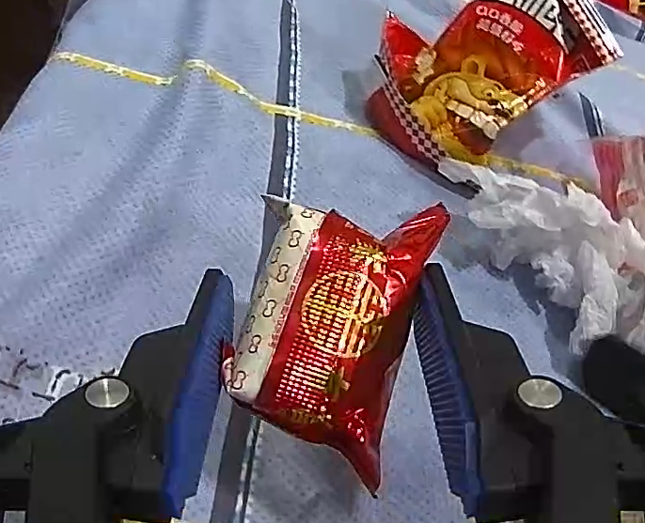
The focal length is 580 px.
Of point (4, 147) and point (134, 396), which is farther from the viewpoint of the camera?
point (4, 147)

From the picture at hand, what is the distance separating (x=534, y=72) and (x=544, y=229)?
6.7 centimetres

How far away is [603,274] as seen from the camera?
0.18 m

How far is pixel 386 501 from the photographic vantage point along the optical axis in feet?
0.48

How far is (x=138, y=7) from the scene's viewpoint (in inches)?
9.10

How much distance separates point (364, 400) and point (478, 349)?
29 mm

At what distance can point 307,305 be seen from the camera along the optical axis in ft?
0.37

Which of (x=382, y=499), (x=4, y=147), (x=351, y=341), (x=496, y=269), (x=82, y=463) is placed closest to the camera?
(x=82, y=463)

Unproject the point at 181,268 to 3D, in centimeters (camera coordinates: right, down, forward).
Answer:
(-4.2, 0.3, 17.0)

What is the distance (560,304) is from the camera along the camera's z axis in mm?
197

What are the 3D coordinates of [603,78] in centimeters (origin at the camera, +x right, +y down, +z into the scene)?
(18.2, -11.1, 32.8)

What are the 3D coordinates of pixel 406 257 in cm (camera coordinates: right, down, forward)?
(1.7, -0.1, 11.8)

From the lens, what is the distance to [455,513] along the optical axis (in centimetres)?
15.0

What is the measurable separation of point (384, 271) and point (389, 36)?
0.14 m

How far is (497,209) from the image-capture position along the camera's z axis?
0.19 m

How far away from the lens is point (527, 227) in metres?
0.19

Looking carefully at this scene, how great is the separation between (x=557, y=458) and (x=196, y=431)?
53mm

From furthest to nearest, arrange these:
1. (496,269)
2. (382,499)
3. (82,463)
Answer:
(496,269) > (382,499) > (82,463)

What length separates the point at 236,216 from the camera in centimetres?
18.7

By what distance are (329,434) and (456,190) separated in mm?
138

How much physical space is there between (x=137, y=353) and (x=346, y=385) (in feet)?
0.13

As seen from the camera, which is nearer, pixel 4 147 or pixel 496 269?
pixel 4 147
